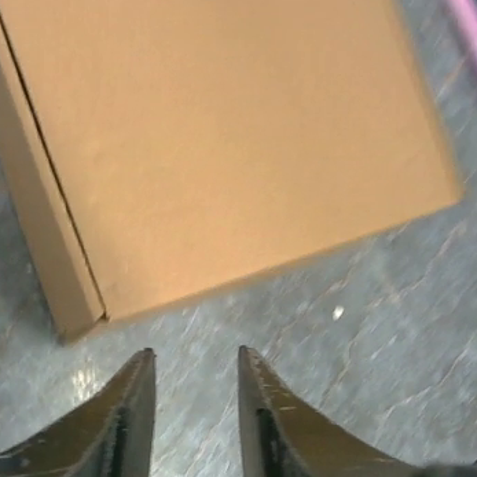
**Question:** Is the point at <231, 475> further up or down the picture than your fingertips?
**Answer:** Down.

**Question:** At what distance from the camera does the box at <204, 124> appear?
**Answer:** Approx. 25.4cm.

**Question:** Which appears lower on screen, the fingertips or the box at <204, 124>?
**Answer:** The fingertips.

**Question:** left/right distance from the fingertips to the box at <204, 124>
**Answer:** Right by 0.3cm.

